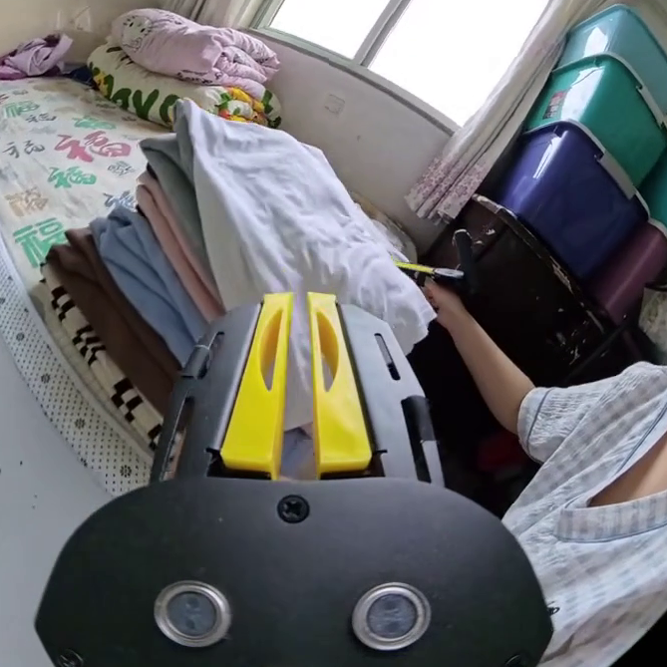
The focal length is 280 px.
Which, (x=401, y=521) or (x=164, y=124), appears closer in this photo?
(x=401, y=521)

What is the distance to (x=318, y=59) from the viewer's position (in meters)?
1.18

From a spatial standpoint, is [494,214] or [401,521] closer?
[401,521]

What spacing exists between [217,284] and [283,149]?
0.27 m

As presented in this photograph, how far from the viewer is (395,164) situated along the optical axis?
1479mm

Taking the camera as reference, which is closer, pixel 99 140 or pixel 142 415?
pixel 142 415

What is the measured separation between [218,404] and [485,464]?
1.29 metres

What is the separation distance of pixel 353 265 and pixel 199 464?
0.32m

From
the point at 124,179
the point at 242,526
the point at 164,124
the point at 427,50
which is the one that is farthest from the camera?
the point at 427,50

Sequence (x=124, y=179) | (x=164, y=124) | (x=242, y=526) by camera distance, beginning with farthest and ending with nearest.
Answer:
(x=164, y=124)
(x=124, y=179)
(x=242, y=526)

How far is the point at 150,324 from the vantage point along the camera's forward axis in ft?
1.06

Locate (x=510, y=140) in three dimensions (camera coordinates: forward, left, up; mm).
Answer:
(999, -903, 883)

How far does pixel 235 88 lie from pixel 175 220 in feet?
4.03

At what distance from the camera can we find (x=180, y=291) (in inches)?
12.70

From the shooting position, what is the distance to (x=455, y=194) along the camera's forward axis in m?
1.24

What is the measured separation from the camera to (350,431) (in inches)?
2.89

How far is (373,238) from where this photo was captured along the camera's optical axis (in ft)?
1.48

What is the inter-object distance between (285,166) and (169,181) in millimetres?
175

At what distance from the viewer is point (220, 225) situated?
0.27 metres

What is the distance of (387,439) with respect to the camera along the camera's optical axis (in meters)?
0.07

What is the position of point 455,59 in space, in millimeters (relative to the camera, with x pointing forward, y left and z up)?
(1117, -846, 1657)

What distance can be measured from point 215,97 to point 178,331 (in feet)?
4.01

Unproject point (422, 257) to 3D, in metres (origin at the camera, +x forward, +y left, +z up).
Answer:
(1.658, -0.560, 0.454)
